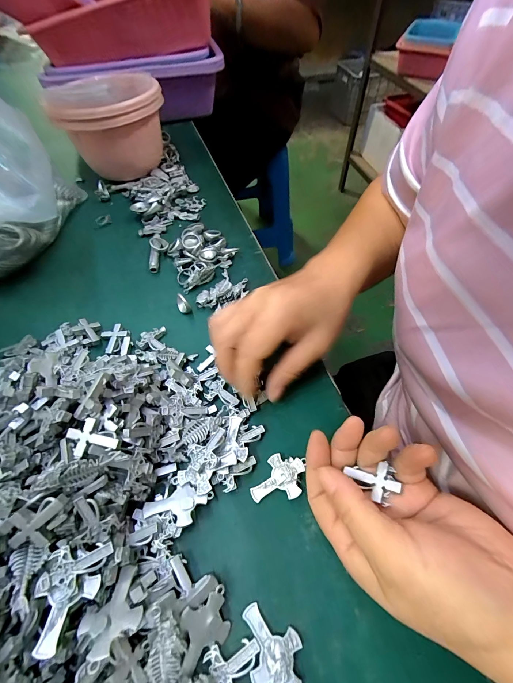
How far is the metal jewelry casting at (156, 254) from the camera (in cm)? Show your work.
Edges: (156, 234), (155, 273)
Real size: about 4.7 cm
Apparent size = sqrt((156 - 155)^2 + (273 - 234)^2) = 39 px
Focal length: about 290 px
Depth = focal length * real size / apparent size = 290 * 4.7 / 39 = 34.9 cm
